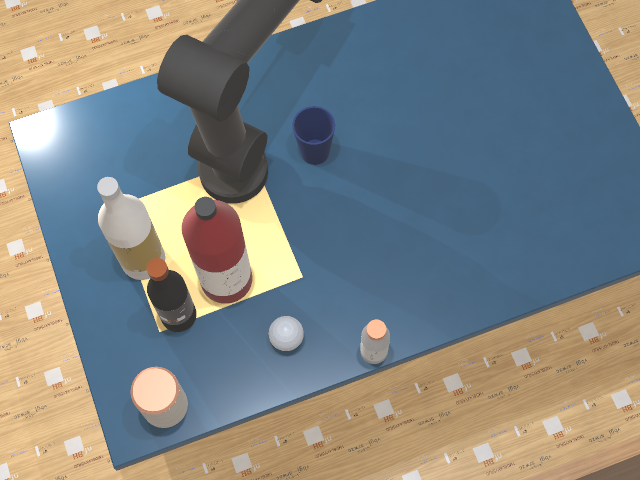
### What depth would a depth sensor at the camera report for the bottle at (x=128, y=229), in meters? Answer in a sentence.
It's about 1.64 m away.

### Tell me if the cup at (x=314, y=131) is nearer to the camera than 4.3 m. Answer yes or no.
Yes.

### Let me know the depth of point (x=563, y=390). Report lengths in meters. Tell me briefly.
2.46 m from the camera.

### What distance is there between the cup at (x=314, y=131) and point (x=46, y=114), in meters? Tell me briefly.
Roughly 0.49 m.

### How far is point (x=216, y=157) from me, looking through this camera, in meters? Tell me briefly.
Approximately 1.75 m.

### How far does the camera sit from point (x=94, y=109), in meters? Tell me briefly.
About 1.94 m from the camera.

